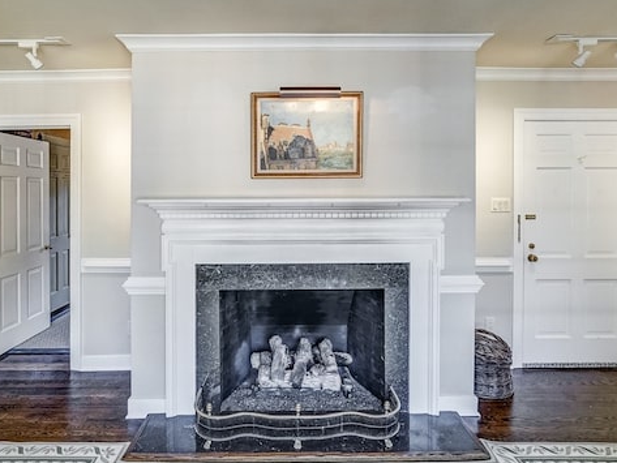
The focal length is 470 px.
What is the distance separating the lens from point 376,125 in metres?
2.80

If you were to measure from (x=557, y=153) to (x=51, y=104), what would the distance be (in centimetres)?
386

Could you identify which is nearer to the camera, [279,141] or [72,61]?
[279,141]

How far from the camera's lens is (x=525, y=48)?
3040mm

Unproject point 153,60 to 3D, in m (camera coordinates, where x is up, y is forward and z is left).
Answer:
(1.00, 2.80, 0.91)

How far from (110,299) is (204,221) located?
144 centimetres

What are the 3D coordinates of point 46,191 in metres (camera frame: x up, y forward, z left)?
(0.39, 4.66, 2.57)

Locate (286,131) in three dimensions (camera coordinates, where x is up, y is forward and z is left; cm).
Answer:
(59, 280, 13)

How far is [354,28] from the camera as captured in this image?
2640 millimetres

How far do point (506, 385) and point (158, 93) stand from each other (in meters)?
2.86

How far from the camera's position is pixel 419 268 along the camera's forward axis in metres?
2.75

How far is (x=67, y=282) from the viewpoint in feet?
18.7

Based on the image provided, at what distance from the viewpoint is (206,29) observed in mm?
2675

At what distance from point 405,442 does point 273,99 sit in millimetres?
2049

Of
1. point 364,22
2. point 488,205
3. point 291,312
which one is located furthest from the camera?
point 488,205

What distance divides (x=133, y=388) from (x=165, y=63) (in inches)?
76.1

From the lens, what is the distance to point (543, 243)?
11.9 feet

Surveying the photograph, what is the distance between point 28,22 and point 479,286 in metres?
2.93

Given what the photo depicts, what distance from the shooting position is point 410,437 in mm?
2488

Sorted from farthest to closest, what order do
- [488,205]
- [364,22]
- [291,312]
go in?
[488,205], [291,312], [364,22]

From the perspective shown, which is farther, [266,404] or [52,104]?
[52,104]

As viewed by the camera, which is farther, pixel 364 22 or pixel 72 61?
pixel 72 61

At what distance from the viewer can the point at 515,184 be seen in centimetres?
357
